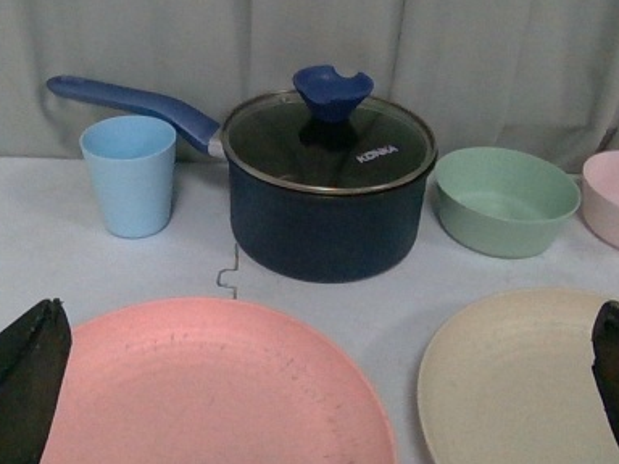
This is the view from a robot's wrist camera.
Operator: Is the green bowl or is the cream plate at 529,463 the farther one from the camera?
Robot: green bowl
Operator: Before the grasp: does the green bowl fit within a 20 cm grip aperture? Answer yes or no.
Robot: Yes.
